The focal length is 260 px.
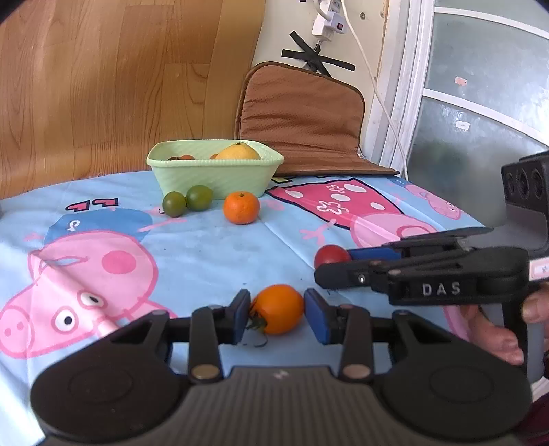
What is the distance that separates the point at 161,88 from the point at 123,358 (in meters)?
0.488

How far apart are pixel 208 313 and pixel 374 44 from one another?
2.722 feet

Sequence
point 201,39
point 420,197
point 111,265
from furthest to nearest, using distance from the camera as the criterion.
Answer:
point 420,197 → point 201,39 → point 111,265

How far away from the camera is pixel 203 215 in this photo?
0.273 m

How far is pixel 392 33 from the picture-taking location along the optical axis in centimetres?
53.9

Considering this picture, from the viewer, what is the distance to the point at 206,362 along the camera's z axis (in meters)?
0.063

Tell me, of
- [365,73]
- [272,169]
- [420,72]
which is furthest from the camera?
[365,73]

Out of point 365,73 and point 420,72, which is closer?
point 420,72

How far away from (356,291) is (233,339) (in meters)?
0.127

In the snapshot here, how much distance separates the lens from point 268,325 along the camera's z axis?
0.470 ft

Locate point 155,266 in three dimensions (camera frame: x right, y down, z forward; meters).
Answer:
(-0.102, 0.025, 0.191)

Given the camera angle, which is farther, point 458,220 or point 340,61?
point 340,61

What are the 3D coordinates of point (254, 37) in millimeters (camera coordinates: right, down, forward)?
(-52, -400, 399)

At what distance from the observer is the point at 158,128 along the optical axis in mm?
431

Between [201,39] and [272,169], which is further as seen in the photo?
[201,39]

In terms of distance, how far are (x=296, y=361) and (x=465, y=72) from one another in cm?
73.1

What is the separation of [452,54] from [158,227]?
770 millimetres

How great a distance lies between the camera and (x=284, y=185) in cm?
39.5

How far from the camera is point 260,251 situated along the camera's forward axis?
0.231 metres

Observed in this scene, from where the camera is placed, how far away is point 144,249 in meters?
0.207

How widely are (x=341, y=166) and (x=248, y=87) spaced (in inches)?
10.50

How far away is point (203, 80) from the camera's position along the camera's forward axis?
0.421m

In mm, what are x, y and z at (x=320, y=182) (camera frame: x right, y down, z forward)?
(69, -91, 429)
